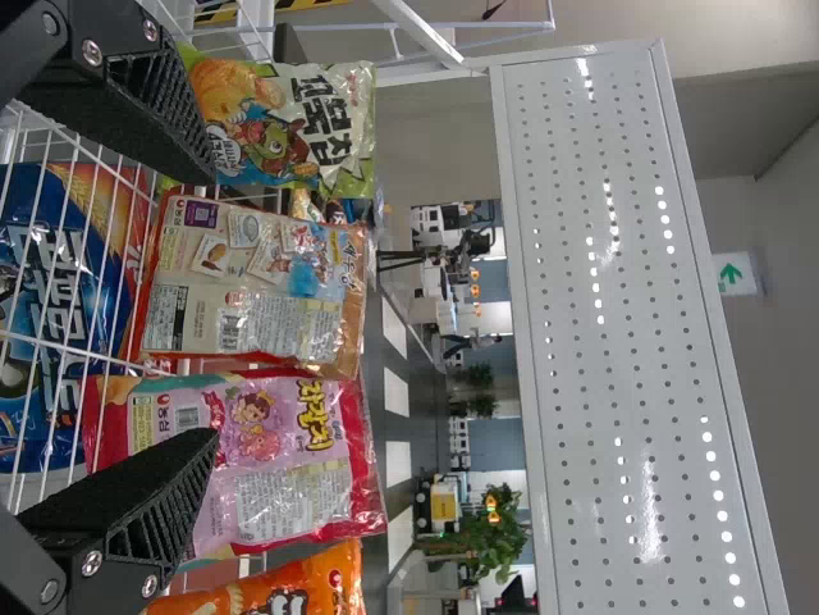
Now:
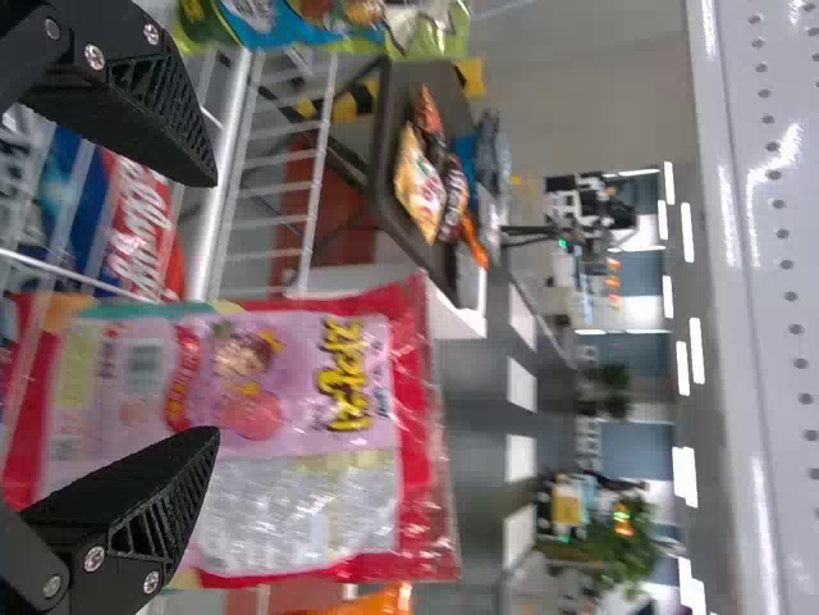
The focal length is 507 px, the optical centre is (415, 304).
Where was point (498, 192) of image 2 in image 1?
[374, 226]
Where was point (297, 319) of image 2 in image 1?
[280, 382]
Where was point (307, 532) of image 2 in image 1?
[300, 512]
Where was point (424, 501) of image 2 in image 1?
[365, 487]
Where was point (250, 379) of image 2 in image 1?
[257, 424]
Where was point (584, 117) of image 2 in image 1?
[444, 158]
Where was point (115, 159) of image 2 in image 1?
[132, 273]
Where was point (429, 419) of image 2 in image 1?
[365, 438]
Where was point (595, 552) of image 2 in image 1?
[470, 543]
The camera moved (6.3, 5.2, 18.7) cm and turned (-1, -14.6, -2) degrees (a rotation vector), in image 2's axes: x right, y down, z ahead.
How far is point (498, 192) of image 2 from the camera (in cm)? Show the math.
In image 1: (374, 226)
Lens distortion: small
Without the rotation = (374, 226) rotated by (1, 14.6, 2) degrees = (507, 217)
Shift in y = 217 − 192 = 25 px
Pixels from centre = 217 − 304 = -87 px
Depth = (focal length × move down − pixels from centre × move ahead) ÷ shift = (507 × 5.2 − (-87) × 18.7) ÷ 25 = (2636.4 − (-1626.9)) ÷ 25 = 4263.3 ÷ 25 = 170.5 cm
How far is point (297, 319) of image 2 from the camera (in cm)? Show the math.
In image 1: (280, 382)
Lens distortion: small
Without the rotation = (280, 382) rotated by (1, 14.6, 2) degrees = (410, 368)
Shift in x = 410 − 297 = 113 px
Pixels from centre = 410 − 415 = -5 px
Depth = (focal length × move right − pixels from centre × move ahead) ÷ shift = (507 × 6.3 − (-5) × 18.7) ÷ 113 = (3194.1 − (-93.5)) ÷ 113 = 3287.6 ÷ 113 = 29.1 cm
